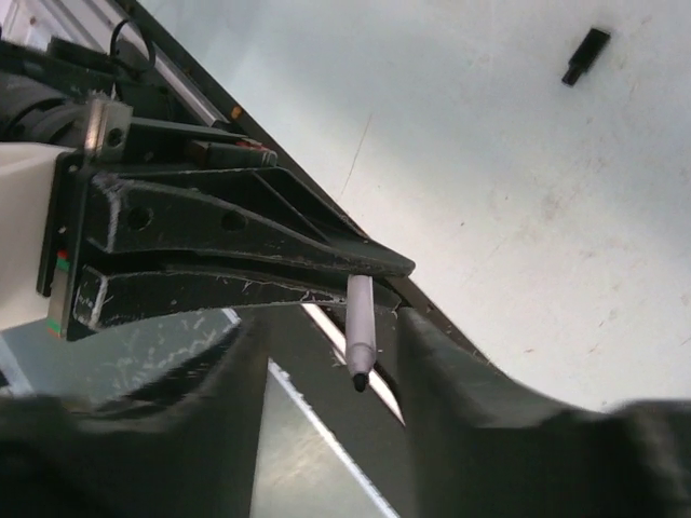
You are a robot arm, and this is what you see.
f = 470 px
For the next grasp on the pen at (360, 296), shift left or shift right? Right.
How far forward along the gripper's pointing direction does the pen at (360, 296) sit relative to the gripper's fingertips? Roughly 16 millimetres ahead of the tips.
